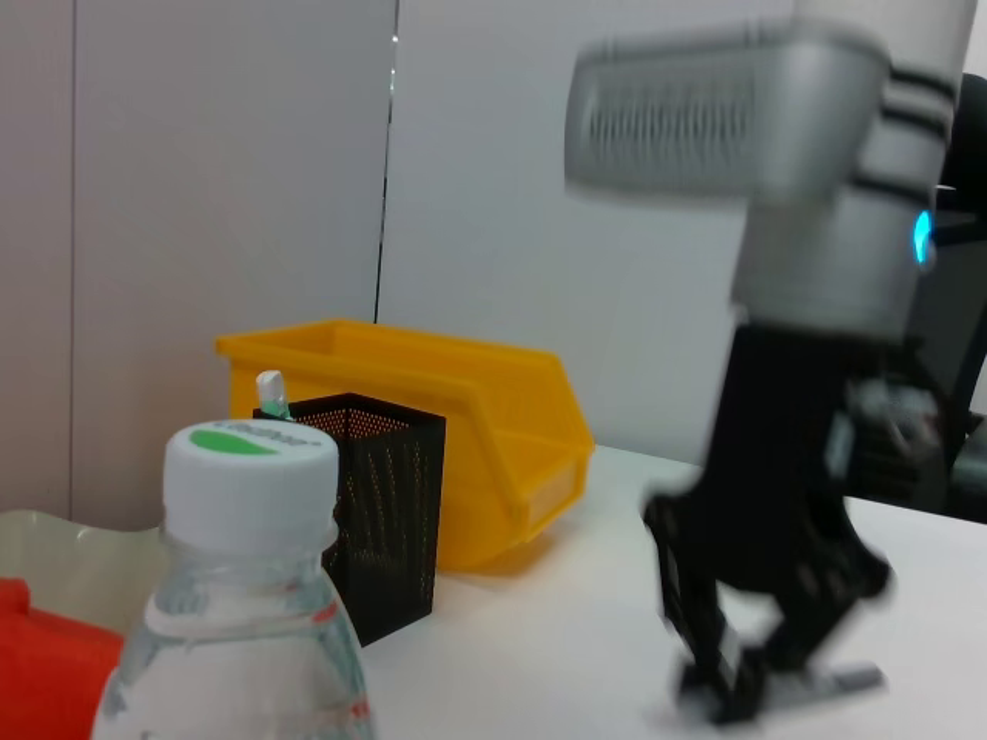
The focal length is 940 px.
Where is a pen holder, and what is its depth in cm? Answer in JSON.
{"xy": [378, 500], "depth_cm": 45.2}
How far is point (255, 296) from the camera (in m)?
0.752
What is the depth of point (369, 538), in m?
0.452
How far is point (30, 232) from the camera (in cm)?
53.8
